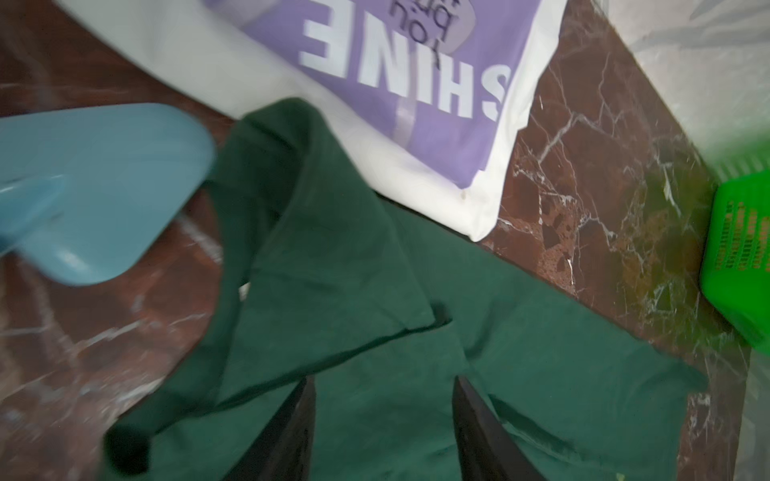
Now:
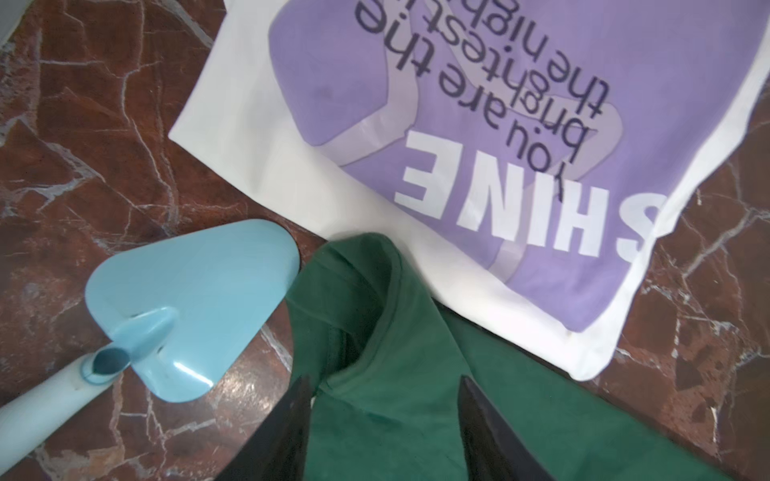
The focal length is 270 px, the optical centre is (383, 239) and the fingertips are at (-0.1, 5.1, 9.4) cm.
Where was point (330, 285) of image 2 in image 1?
[252, 160]
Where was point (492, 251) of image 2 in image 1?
[391, 112]
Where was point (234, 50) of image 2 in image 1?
out of view
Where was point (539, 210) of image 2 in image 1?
[423, 72]
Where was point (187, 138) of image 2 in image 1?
out of view
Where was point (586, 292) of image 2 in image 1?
[468, 146]
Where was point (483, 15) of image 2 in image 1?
out of view
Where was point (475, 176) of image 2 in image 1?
[368, 36]
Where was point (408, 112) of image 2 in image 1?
out of view
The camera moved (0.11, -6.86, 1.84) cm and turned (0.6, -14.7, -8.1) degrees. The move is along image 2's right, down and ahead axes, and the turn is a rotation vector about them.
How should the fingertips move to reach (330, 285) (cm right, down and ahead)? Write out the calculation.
Match in image 1: (252, 160)
Lens distortion: small
Corrected for the turn = (252, 160) rotated by (-0.6, 14.7, 8.1) degrees = (341, 158)
Shift in y = 158 - 285 = -127 px
Pixels from centre = 158 - 239 = -81 px
Depth = (focal length × move down - pixels from centre × move ahead) / shift = (270 × (-6.86) - (-81) × 1.84) / (-127) = (-1852.2 - (-149.04)) / (-127) = -1703.16 / (-127) = 13.4 cm
Right of the camera ≈ -2.6 cm
Down from the camera ≈ 2.1 cm
Offset = (right, down, depth) - fingertips = (-2.6, 2.1, 13.4) - (-0.1, 5.1, 9.4) = (-2.5, -3.0, 4.0) cm
Would the fingertips close on that exact spot? no
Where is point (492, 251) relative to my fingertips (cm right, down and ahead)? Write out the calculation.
Match in image 1: (391, 112)
Lens distortion: small
Corrected for the turn = (391, 112) rotated by (-0.6, 14.7, 8.1) degrees = (481, 117)
Shift in y = 117 - 251 = -134 px
Pixels from centre = 117 - 239 = -122 px
Depth = (focal length × move down - pixels from centre × move ahead) / shift = (270 × (-6.86) - (-122) × 1.84) / (-134) = (-1852.2 - (-224.48)) / (-134) = -1627.72 / (-134) = 12.1 cm
Right of the camera = (x - centre x) × depth / focal length = (492 - 383) × 12.1 / 270 = 4.9 cm
Down from the camera = (y - centre y) × depth / focal length = (251 - 239) × 12.1 / 270 = 0.5 cm
Offset = (right, down, depth) - fingertips = (4.9, 0.5, 12.1) - (-0.1, 5.1, 9.4) = (5.0, -4.6, 2.7) cm
Would the fingertips close on that exact spot? no
